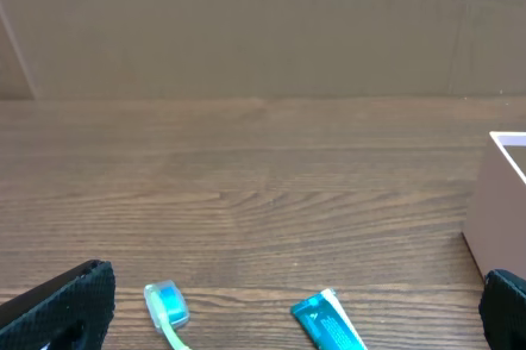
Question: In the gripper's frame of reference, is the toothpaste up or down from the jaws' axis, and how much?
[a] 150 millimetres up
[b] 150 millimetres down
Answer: b

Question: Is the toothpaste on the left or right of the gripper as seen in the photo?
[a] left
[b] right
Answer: b

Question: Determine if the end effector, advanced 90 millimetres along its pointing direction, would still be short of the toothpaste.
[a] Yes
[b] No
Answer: a

